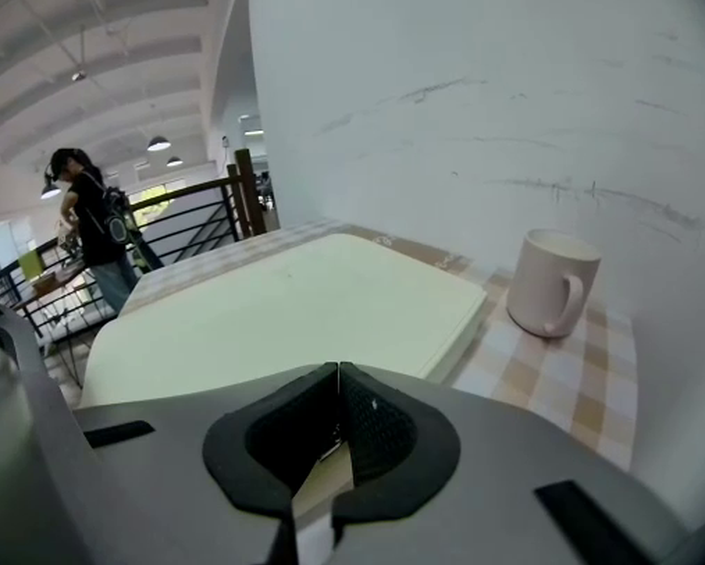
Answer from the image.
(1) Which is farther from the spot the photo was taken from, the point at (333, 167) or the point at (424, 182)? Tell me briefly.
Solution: The point at (333, 167), by depth.
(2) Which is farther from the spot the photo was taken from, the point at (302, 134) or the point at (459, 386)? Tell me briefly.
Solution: The point at (302, 134), by depth.
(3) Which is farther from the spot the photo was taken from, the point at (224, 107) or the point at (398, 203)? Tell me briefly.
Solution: The point at (224, 107), by depth.
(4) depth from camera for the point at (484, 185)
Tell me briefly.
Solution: About 27.3 centimeters from the camera.
